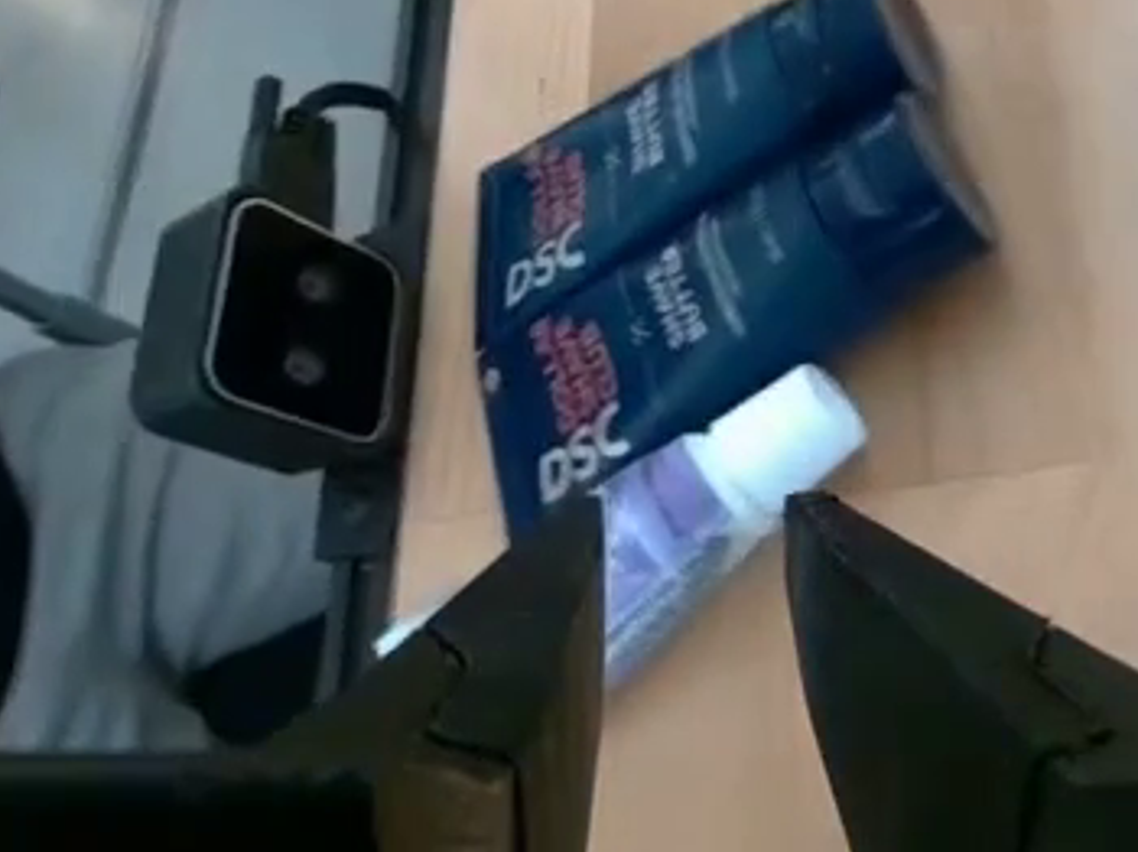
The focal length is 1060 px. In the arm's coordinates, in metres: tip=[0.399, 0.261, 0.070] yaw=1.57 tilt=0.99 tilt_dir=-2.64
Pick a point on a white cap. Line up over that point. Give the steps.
White cap: pixel (785, 437)
Spot straight below the gripper: (917, 639)
Error right in the picture ≈ -0.008 m
Error up in the picture ≈ 0.027 m
Picture right, in the arm's axes = (cos(yaw), sin(yaw)) = (cos(1.57), sin(1.57)) = (0.001, 1.000)
Picture up, in the arm's axes = (-sin(yaw), cos(yaw)) = (-1.000, 0.001)
Move = error right × picture right + error up × picture up = -0.008 × (0.001, 1.000) + 0.027 × (-1.000, 0.001) = (-0.027, -0.008) m
Goal = tip + move = (0.399, 0.261) + (-0.027, -0.008) = (0.372, 0.253) m
Distance to move = √((-0.027)² + (-0.008)²) = 0.028 m
Already lined up (within 0.02 m)? 0.028 ≥ 0.02, so no
